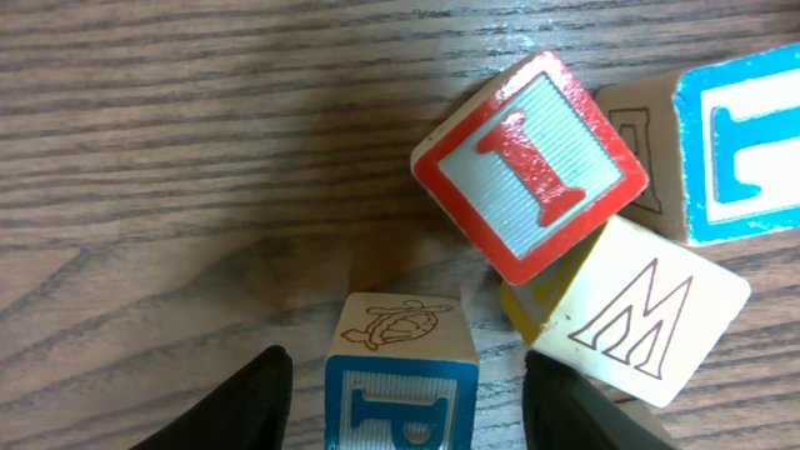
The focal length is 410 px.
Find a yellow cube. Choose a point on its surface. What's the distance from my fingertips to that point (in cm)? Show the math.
Where the fingertips would meet: at (397, 369), depth ≈ 9.5 cm
Yellow cube: at (535, 306), depth ≈ 8.3 cm
Ahead = object depth - fingertip depth = 8.3 - 9.5 = -1.2 cm
Right of the fingertips ≈ 2.8 cm
Down from the fingertips ≈ -1.7 cm
Distance = √(ahead² + right² + down²) = √((-1.2)² + 2.8² + (-1.7)²) = 3.5 cm
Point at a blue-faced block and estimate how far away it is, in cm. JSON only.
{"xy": [744, 125], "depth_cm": 6.6}
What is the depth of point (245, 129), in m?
0.099
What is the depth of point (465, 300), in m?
0.107
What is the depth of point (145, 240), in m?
0.106
